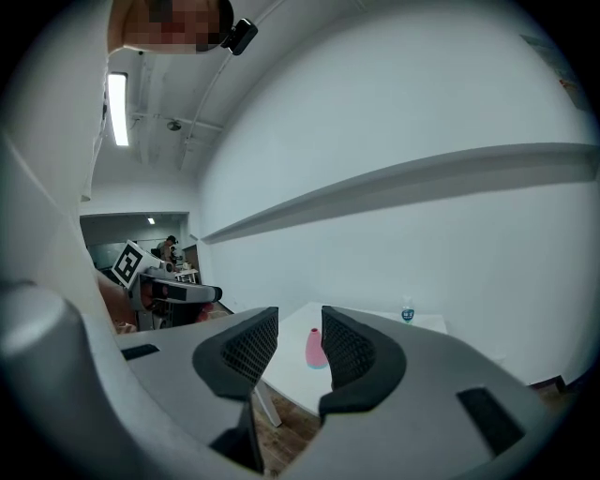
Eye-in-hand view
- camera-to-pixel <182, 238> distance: 4.145 m.
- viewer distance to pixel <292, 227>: 1.141 m.
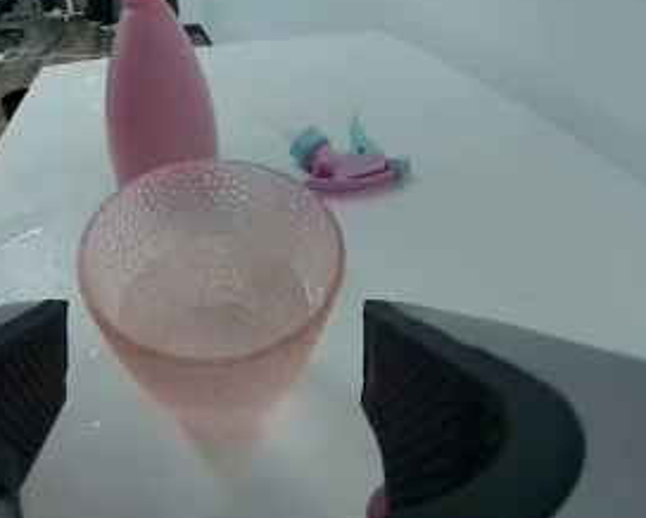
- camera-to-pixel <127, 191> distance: 0.107 m.
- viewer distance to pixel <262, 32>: 1.306 m.
